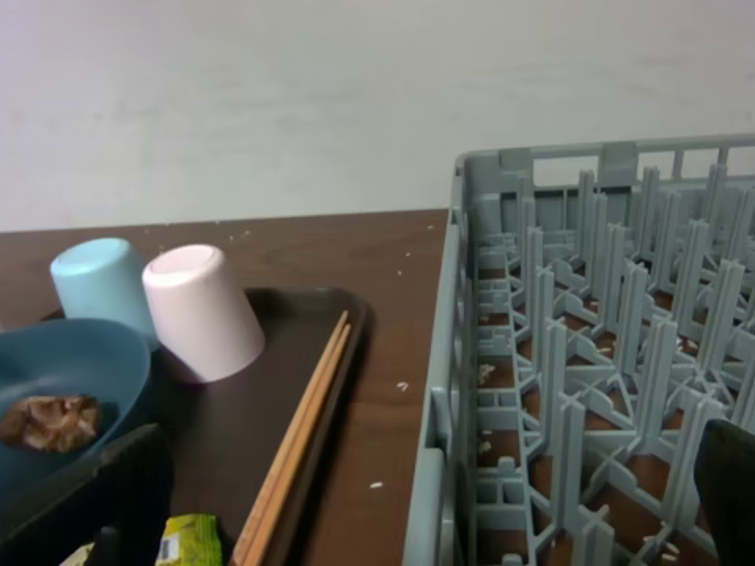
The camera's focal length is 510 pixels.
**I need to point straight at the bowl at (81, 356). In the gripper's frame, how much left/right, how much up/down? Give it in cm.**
left by 26.0, then down by 13.1

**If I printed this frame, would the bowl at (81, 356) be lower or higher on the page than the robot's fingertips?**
higher

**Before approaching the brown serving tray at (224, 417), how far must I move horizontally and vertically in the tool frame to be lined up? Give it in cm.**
left by 14.5, then down by 15.4

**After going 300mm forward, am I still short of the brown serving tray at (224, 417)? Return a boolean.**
false

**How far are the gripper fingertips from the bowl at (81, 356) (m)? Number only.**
0.376

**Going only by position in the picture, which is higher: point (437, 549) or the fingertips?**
the fingertips

